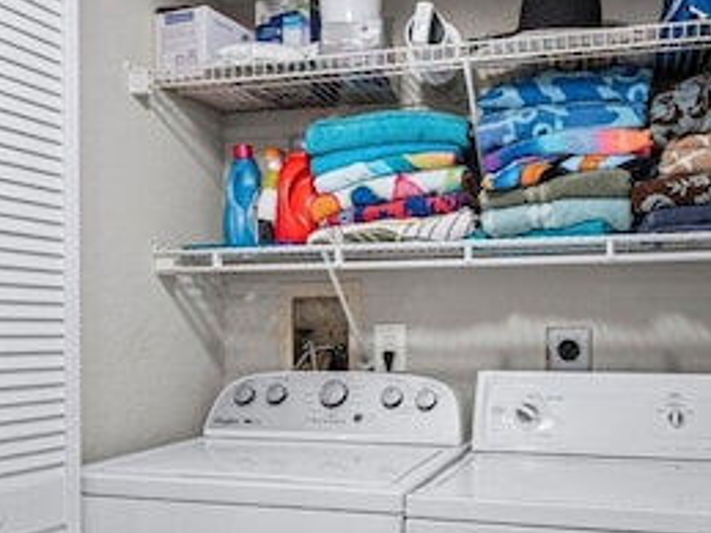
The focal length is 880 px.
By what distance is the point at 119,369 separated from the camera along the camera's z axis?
201cm

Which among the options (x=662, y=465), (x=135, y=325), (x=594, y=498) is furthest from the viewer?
(x=135, y=325)

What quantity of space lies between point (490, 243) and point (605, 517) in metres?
0.67

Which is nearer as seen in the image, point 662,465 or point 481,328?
point 662,465

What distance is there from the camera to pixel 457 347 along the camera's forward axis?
221cm

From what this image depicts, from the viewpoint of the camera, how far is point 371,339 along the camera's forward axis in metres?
2.29

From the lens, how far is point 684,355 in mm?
1998

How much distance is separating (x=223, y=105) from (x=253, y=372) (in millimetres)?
712

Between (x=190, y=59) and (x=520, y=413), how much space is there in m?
1.12

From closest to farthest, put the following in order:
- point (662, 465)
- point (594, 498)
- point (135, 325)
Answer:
point (594, 498)
point (662, 465)
point (135, 325)

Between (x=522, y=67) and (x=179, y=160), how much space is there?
90 cm

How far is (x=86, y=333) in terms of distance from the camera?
6.25 feet

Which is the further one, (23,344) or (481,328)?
(481,328)

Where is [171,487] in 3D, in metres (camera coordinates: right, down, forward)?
(-0.34, 0.42, 1.69)

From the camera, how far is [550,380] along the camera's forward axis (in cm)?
196

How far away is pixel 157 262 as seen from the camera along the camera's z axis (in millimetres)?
2161

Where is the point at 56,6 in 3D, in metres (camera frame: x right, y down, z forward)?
(-0.56, -0.49, 1.81)

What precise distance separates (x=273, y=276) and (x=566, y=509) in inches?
48.1

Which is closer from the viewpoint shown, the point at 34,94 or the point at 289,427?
the point at 34,94

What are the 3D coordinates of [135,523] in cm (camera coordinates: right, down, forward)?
(-42, 50, 171)

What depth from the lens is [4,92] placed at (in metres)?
1.65

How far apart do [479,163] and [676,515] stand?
0.98 meters

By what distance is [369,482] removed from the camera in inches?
62.6
